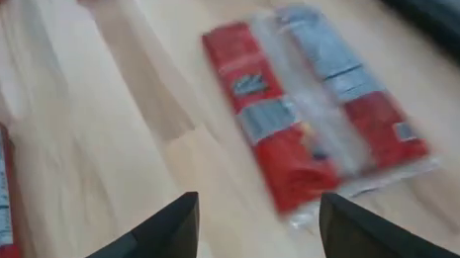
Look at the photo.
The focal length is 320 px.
Give me the width of the red popcorn packet at [335, 141], please. I need it in mm.
Answer:
99
How far from the camera would you say the red popcorn packet at [335, 141] is? I need it in mm.
Answer:
199
